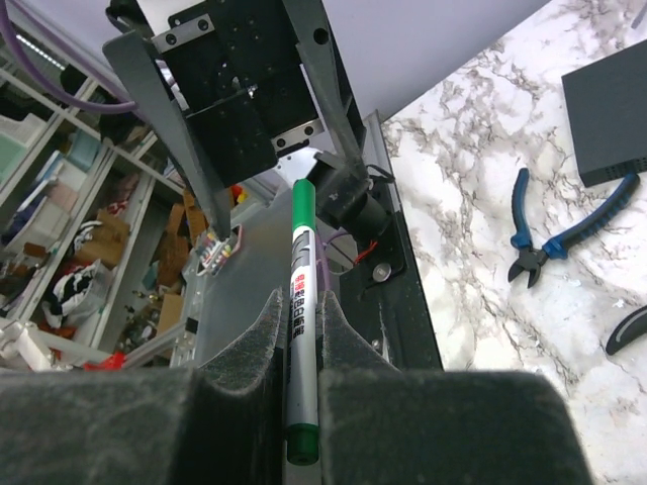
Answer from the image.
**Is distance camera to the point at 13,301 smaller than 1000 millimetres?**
no

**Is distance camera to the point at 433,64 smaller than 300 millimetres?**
no

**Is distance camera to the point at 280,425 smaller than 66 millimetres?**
no

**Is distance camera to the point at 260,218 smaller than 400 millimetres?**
no

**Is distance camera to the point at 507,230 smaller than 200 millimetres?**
no

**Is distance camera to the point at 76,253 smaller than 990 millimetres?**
no

